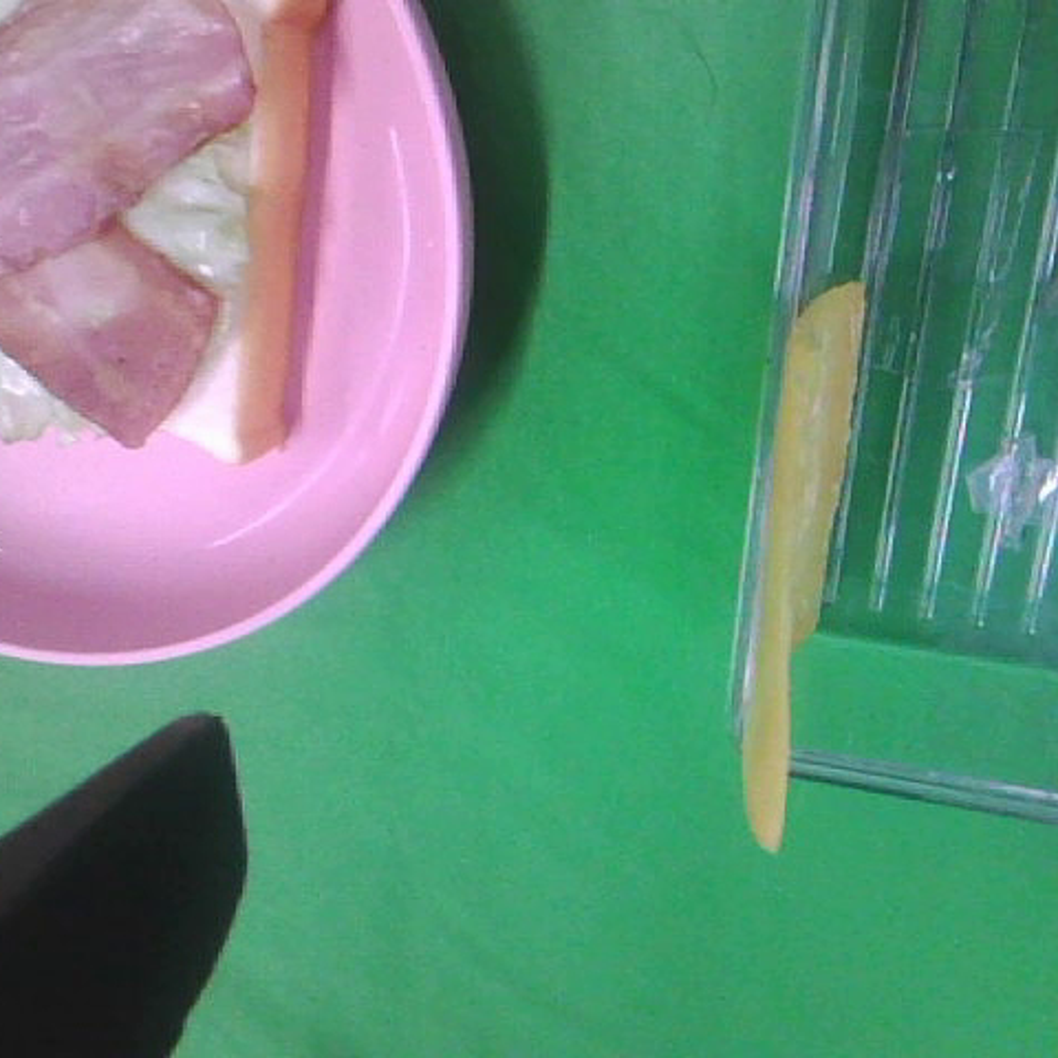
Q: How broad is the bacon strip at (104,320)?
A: 4.0 centimeters
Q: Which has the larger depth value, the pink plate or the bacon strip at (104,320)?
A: the pink plate
